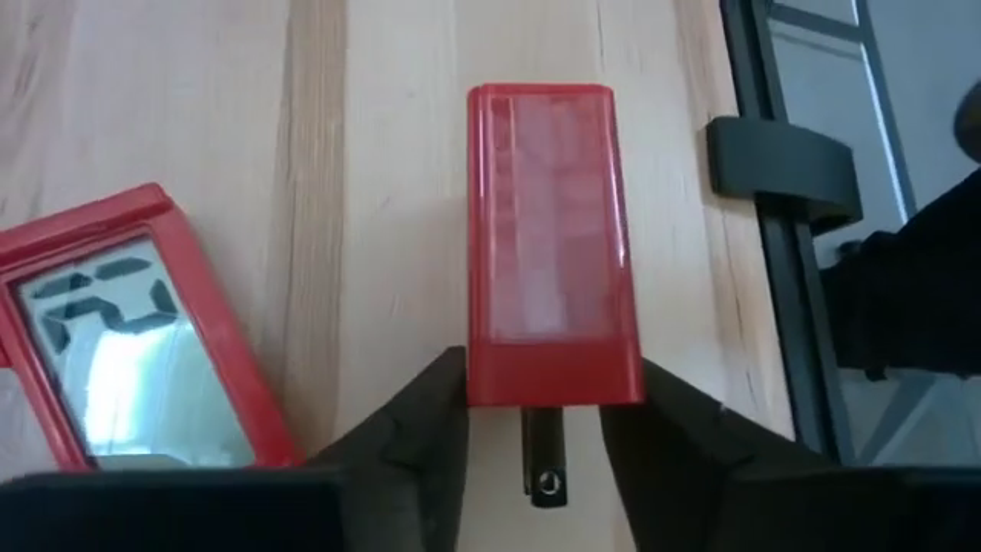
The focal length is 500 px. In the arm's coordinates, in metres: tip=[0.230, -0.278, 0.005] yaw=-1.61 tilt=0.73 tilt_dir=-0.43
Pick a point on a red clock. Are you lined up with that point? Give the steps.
Red clock: pixel (132, 338)
Where the gripper would land, going straight down: (540, 367)
Gap right in the image ~ -0.078 m
Gap up in the image ~ 0.002 m
Image right, in the arm's axes = (cos(yaw), sin(yaw)) = (cos(-1.61), sin(-1.61)) = (-0.039, -0.999)
Image up, in the arm's axes = (-sin(yaw), cos(yaw)) = (0.999, -0.039)
Move = gap right * image right + gap up * image up = -0.078 * (-0.039, -0.999) + 0.002 * (0.999, -0.039) = (0.005, 0.078) m
Target = tip + move = (0.230, -0.278) + (0.005, 0.078) = (0.235, -0.200) m
Length of the move = sqrt(0.005**2 + 0.078**2) = 0.078 m
Lined up (within 0.02 m)? 0.078 >= 0.02, so no
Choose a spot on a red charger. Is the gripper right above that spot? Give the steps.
Red charger: pixel (547, 244)
Where the gripper would land, going straight down: (540, 367)
Gap right in the image ~ -0.012 m
Gap up in the image ~ 0.015 m
Image right, in the arm's axes = (cos(yaw), sin(yaw)) = (cos(-1.61), sin(-1.61)) = (-0.039, -0.999)
Image up, in the arm's axes = (-sin(yaw), cos(yaw)) = (0.999, -0.039)
Move = gap right * image right + gap up * image up = -0.012 * (-0.039, -0.999) + 0.015 * (0.999, -0.039) = (0.015, 0.011) m
Target = tip + move = (0.230, -0.278) + (0.015, 0.011) = (0.245, -0.267) m
Length of the move = sqrt(0.015**2 + 0.011**2) = 0.019 m
Lined up (within 0.02 m)? 0.019 < 0.02, so yes
